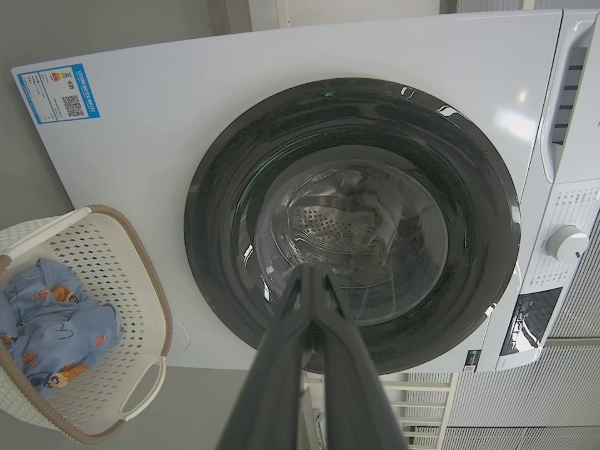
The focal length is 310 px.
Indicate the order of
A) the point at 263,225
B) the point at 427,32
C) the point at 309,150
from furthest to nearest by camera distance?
the point at 263,225 > the point at 309,150 > the point at 427,32

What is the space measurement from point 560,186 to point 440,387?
1617 millimetres

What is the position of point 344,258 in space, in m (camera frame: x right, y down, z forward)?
(0.075, 0.058, 0.527)

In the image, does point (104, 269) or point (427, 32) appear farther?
point (104, 269)

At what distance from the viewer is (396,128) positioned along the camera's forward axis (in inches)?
13.80

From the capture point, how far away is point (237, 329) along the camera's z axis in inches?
20.35

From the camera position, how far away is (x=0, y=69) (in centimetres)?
40.3

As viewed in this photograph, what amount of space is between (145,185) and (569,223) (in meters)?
0.60

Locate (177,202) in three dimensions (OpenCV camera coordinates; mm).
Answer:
(-179, -33, 461)

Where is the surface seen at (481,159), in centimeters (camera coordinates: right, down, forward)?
(21.1, -7.6, 34.3)

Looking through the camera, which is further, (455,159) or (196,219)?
(196,219)

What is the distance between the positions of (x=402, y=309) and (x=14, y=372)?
0.48 m

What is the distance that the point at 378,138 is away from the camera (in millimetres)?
369

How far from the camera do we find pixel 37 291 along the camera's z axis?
0.41 meters

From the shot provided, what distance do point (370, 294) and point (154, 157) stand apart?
15.53 inches

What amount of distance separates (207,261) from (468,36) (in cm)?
43.4

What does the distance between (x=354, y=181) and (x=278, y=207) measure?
0.12 meters

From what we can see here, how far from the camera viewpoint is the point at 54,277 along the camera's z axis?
0.45 meters

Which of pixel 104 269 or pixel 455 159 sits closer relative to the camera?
pixel 455 159

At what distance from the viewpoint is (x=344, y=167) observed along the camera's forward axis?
0.42 metres

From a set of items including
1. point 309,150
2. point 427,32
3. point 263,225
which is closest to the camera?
point 427,32

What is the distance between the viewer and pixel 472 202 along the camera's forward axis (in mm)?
380

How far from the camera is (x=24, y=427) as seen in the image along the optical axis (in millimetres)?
428
